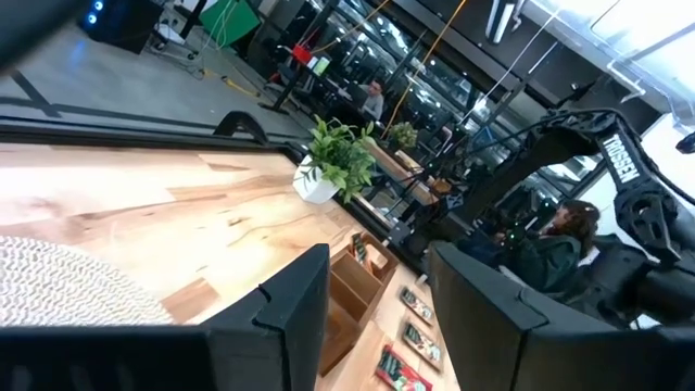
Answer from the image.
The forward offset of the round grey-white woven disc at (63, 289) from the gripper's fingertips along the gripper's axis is 10.0 centimeters.
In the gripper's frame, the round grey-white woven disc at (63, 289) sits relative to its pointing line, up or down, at 8.0 centimeters down.
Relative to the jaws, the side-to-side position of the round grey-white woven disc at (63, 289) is 20.0 centimeters to the left.
